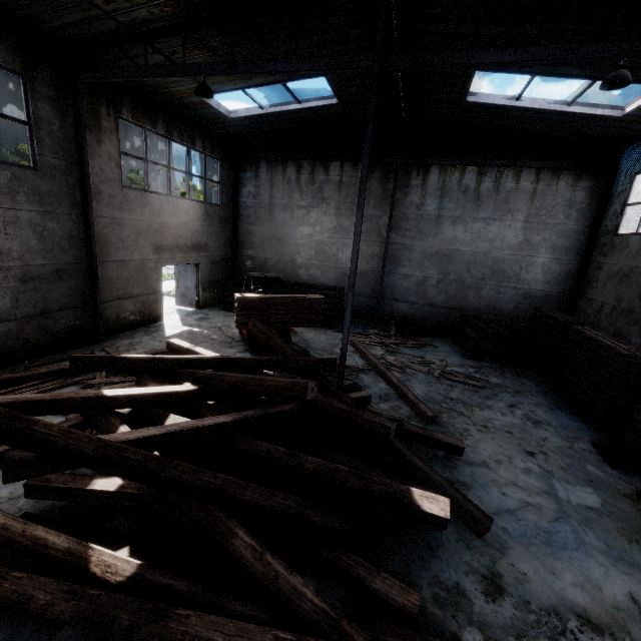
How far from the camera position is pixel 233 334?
12.2 meters

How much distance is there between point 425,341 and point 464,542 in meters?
9.68

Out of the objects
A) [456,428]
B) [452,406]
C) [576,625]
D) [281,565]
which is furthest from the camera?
[452,406]

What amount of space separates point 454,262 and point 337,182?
649cm

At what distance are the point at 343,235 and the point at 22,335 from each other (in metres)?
12.1

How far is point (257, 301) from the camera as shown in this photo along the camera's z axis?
9.15 m

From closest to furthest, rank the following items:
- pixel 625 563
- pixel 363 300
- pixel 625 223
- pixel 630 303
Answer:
pixel 625 563 → pixel 630 303 → pixel 363 300 → pixel 625 223

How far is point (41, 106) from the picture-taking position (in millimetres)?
7871

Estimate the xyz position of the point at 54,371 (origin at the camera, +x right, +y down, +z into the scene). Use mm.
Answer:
(-6356, 1209, 7660)

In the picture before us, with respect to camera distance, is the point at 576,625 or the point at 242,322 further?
the point at 242,322

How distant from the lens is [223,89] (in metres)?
10.4

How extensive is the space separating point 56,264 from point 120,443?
25.0ft

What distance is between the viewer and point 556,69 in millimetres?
7875

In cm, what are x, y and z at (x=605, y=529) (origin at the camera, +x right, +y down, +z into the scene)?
(431, 316, 485)

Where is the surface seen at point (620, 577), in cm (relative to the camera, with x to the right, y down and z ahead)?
(386, 331, 413)

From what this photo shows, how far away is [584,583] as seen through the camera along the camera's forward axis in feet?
13.2

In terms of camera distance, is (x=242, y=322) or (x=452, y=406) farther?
(x=242, y=322)

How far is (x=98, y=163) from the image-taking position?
9445mm

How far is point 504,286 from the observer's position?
13.9 m

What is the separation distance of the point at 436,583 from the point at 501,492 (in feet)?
7.52

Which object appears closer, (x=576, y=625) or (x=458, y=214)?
(x=576, y=625)

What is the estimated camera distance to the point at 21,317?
26.8ft

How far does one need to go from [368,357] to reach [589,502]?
6.18 m
